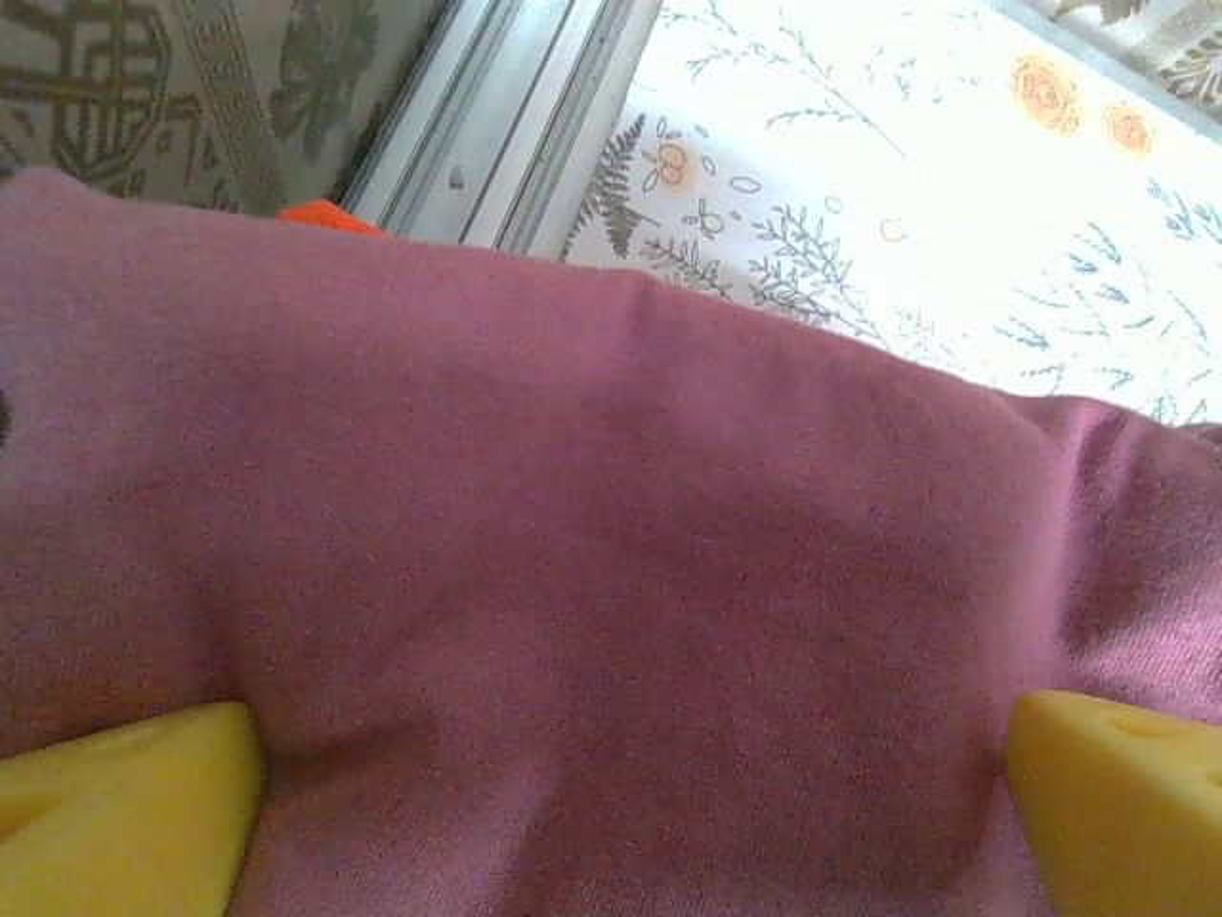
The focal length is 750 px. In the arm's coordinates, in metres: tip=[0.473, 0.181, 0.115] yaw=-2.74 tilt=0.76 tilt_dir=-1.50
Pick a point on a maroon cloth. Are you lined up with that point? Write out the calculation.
Maroon cloth: pixel (611, 537)
Where the gripper would land, going straight down: (631, 731)
Error right in the picture: about -0.004 m
Error up in the picture: about 0.023 m
Picture right, in the arm's axes = (cos(yaw), sin(yaw)) = (cos(-2.74), sin(-2.74)) = (-0.920, -0.391)
Picture up, in the arm's axes = (-sin(yaw), cos(yaw)) = (0.391, -0.920)
Move = error right * picture right + error up * picture up = -0.004 * (-0.920, -0.391) + 0.023 * (0.391, -0.920) = (0.013, -0.020) m
Goal = tip + move = (0.473, 0.181) + (0.013, -0.020) = (0.486, 0.161) m
Length of the move = sqrt(0.013^2 + (-0.020)^2) = 0.024 m
Lined up (within 0.02 m)? 0.024 >= 0.02, so no
